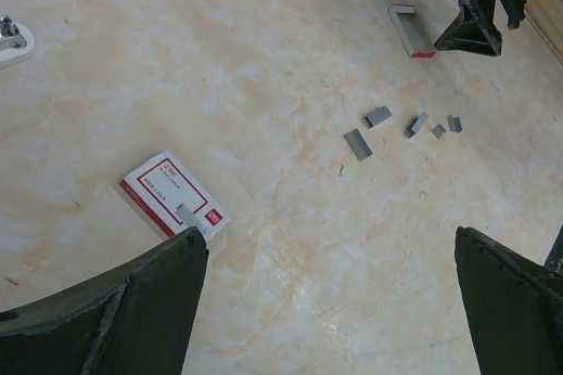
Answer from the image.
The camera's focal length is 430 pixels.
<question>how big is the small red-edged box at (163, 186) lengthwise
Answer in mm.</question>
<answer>Around 68 millimeters long.</answer>
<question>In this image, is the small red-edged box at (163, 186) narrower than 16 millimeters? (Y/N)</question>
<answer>N</answer>
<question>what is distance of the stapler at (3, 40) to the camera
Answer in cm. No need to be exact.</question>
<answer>The depth is 27 centimeters.</answer>
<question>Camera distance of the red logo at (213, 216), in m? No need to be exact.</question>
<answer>It's about 0.30 meters away.</answer>
